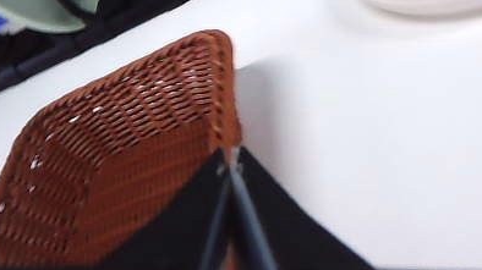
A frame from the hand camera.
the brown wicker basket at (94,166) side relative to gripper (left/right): left
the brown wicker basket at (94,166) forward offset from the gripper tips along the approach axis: 275 millimeters
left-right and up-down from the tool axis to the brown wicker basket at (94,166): left: 109 millimeters, down: 170 millimeters
